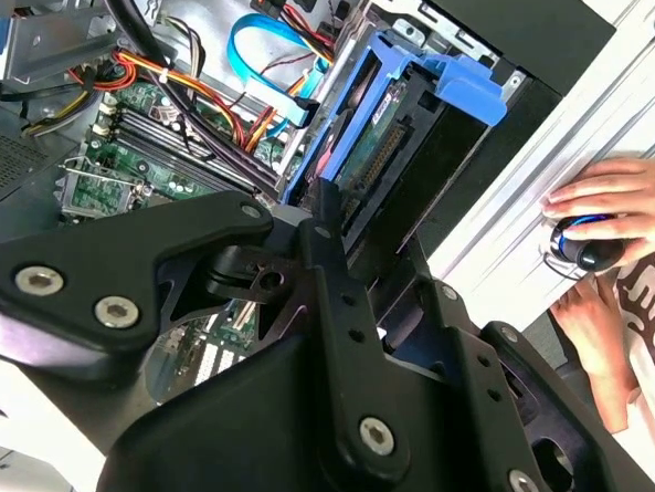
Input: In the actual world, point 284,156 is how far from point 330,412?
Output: 8 inches
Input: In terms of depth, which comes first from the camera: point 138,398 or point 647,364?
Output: point 138,398
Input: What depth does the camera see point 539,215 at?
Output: 18 inches
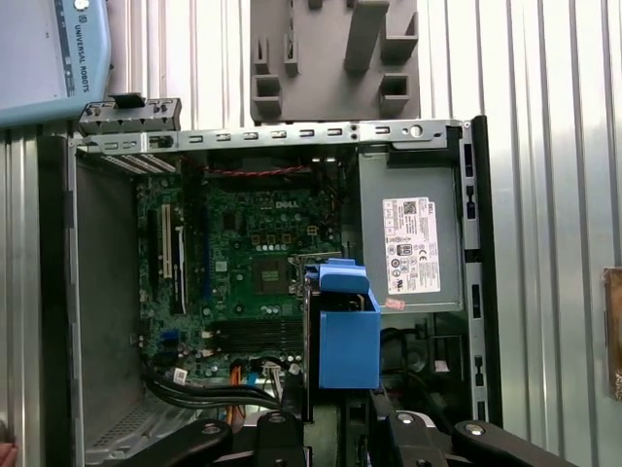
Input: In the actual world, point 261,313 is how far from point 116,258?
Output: 7 inches
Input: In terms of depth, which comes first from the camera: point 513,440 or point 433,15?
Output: point 513,440
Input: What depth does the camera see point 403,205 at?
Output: 12 inches
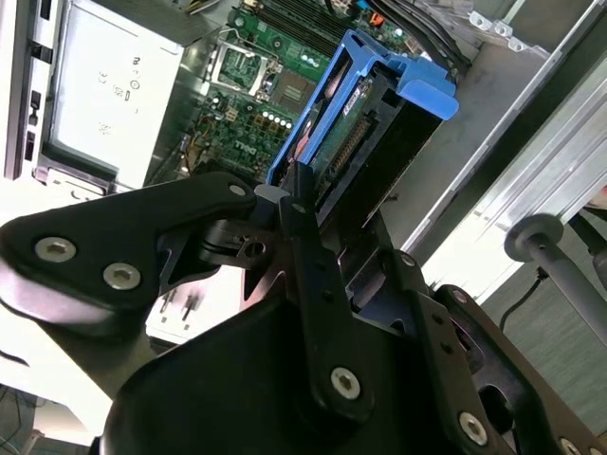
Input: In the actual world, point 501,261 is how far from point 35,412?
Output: 101 inches
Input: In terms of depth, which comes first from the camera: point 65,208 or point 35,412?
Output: point 65,208
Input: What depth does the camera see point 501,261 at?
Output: 22 inches
